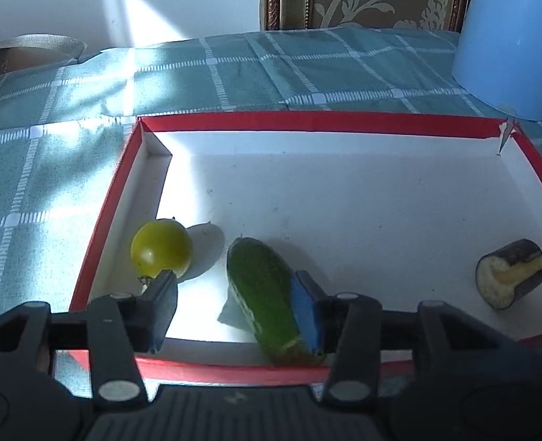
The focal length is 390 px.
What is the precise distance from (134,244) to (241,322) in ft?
0.237

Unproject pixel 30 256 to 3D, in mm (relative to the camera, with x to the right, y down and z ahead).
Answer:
(-156, 27, 223)

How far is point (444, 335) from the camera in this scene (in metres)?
0.081

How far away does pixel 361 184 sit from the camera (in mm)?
280

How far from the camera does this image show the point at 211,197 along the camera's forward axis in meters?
0.267

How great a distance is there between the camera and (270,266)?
0.641 feet

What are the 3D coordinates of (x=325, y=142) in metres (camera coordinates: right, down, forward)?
(0.042, -0.060, 0.298)

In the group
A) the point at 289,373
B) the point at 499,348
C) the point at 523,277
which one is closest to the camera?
the point at 499,348

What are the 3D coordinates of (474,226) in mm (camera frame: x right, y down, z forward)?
(148, 7, 258)

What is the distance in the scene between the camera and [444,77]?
1.401 feet

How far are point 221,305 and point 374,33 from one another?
1.499 feet

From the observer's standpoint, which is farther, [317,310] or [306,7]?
[306,7]

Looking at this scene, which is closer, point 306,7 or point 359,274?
point 359,274

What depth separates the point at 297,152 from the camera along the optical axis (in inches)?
11.81

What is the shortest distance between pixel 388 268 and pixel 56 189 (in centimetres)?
24.1

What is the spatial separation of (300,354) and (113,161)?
0.213m

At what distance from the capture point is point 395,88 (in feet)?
1.276

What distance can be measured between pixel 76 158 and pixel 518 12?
1.518 feet

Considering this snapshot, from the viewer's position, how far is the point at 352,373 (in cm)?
6.9

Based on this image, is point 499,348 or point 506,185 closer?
point 499,348

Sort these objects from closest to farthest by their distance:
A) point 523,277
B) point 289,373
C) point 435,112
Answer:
point 289,373
point 523,277
point 435,112

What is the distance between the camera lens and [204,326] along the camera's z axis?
7.97 inches

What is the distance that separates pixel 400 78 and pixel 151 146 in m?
0.291
